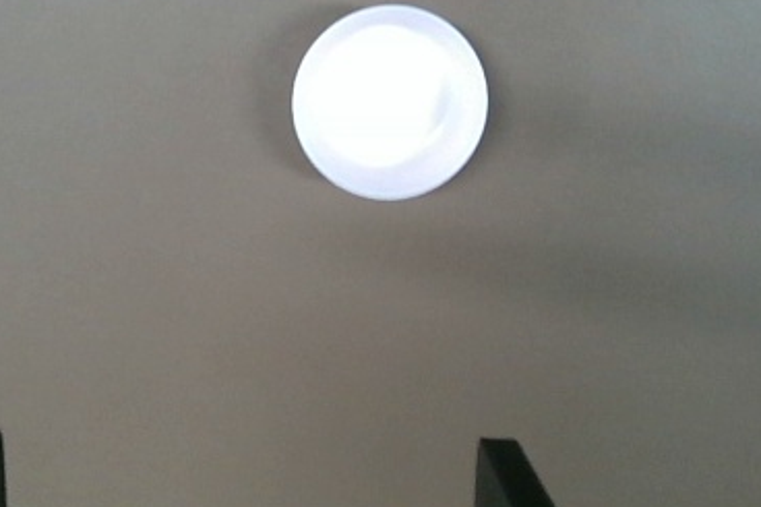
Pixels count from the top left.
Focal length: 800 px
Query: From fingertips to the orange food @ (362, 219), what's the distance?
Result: I can't tell, because I don't see any orange food.
